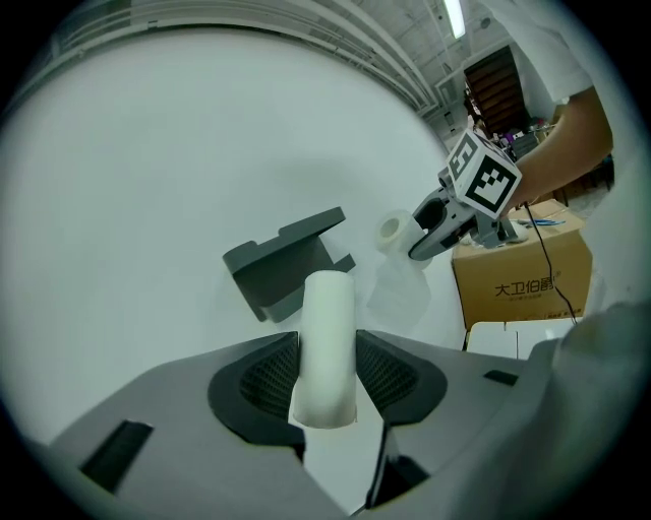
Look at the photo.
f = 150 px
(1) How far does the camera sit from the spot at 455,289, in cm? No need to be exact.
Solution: 77
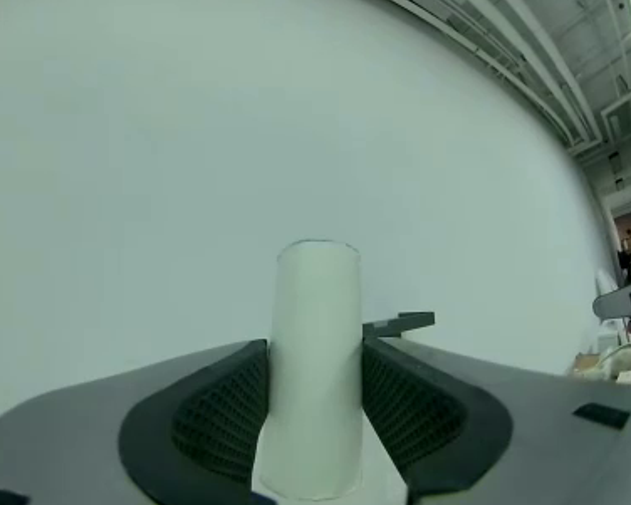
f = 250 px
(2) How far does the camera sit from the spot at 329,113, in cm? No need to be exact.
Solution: 56
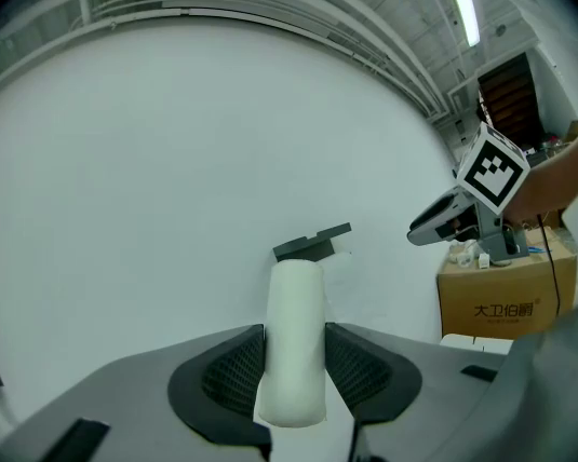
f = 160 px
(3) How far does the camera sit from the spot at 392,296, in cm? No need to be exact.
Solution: 54
